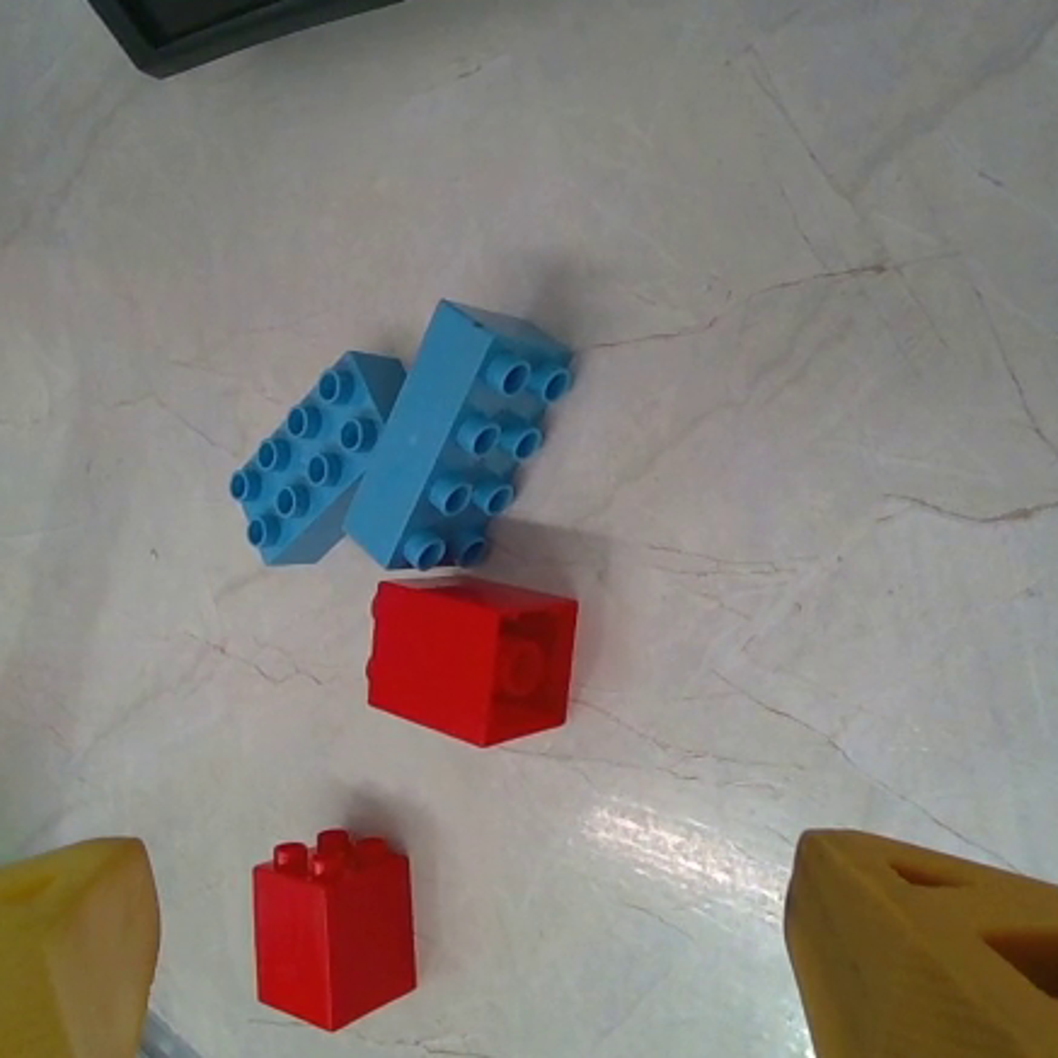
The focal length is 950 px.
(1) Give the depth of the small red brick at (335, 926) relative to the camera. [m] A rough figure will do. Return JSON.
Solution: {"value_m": 0.25}
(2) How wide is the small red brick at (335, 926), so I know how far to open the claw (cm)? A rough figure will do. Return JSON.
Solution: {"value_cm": 4}
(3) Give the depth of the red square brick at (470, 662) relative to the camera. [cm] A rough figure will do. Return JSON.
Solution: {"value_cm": 21}
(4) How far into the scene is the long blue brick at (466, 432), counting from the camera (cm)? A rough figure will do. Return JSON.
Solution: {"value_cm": 22}
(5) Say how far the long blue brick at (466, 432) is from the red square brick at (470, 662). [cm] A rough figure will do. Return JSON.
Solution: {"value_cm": 5}
